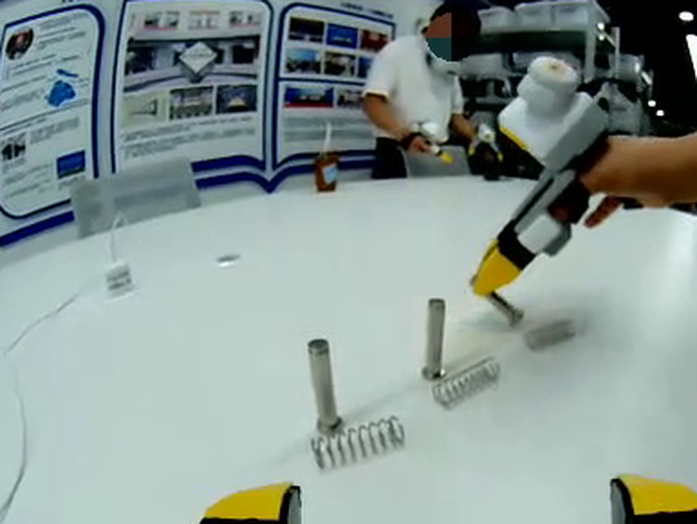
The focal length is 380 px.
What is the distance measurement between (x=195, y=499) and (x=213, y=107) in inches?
87.55

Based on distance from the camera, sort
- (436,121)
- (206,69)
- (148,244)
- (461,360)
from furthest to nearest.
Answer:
(206,69) → (436,121) → (148,244) → (461,360)

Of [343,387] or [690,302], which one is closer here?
[343,387]

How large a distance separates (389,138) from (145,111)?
4.423 feet

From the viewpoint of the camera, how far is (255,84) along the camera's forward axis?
6.910 feet

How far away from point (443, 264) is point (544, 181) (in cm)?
21.3

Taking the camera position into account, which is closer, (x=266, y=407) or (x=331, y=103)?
(x=266, y=407)

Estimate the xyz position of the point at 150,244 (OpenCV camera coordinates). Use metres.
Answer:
(-0.398, -0.044, 0.690)

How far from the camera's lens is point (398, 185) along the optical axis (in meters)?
1.279

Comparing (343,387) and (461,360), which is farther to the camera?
(461,360)

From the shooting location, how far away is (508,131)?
0.264 m

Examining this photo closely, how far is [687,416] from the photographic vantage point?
171 millimetres

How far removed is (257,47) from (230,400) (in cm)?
230.7

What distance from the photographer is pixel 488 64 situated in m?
2.691

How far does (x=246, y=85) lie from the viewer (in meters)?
2.076

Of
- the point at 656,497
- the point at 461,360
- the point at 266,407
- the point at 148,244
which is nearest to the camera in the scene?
the point at 656,497

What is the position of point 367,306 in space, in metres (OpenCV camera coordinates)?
(0.019, 0.043, 0.376)

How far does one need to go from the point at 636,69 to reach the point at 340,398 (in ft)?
12.938

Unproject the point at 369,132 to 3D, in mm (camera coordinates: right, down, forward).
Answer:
(115, -945, 2703)

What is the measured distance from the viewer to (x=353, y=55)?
240.9 cm

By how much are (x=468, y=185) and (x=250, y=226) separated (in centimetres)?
83.3

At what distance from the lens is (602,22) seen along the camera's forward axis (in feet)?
6.016

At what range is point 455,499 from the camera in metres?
0.156
